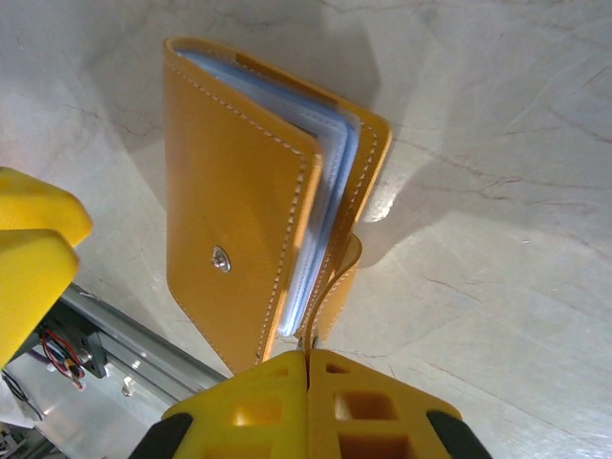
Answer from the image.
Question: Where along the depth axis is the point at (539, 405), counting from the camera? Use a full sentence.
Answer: As far as I can tell, the point at (539, 405) is 5.0 inches from the camera.

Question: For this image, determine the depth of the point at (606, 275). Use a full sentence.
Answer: The point at (606, 275) lies at roughly 3.9 inches from the camera.

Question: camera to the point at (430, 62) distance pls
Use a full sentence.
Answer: The point at (430, 62) sits 3.8 inches from the camera.

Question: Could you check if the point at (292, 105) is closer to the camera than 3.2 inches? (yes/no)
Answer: No.

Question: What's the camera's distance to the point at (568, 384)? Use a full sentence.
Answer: The point at (568, 384) is at a depth of 4.7 inches.

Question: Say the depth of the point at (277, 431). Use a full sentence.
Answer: From the viewpoint of this photo, the point at (277, 431) is 2.3 inches away.

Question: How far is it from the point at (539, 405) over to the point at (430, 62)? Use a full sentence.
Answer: In the real scene, the point at (539, 405) and the point at (430, 62) are separated by 4.6 inches, point to point.

